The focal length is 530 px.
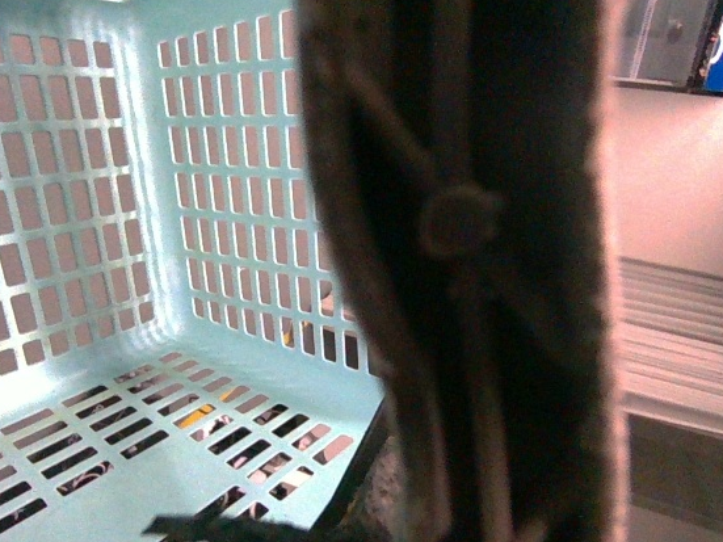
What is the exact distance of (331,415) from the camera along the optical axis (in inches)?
11.02

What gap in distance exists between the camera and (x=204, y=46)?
284 mm

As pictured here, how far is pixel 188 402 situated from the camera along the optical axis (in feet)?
0.959

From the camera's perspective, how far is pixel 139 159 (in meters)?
0.314

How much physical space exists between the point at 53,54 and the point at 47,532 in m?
0.228

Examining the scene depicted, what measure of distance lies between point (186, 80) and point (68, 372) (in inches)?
7.09

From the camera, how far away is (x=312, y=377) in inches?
11.89

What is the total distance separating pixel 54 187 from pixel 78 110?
0.147 feet

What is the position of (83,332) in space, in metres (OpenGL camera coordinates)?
(-0.163, -0.036, -0.311)

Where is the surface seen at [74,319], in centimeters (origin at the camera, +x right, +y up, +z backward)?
(-16.5, -2.8, -30.5)

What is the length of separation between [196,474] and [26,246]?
150mm

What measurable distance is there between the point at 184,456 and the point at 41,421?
8.6 centimetres

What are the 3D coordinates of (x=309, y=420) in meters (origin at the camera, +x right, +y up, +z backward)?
(-0.028, -0.080, -0.278)

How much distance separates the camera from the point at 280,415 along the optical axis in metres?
0.282

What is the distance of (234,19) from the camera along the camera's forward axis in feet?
0.877

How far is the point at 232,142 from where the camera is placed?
295 mm

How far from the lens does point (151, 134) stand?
31.2 centimetres

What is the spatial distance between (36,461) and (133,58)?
0.216 metres
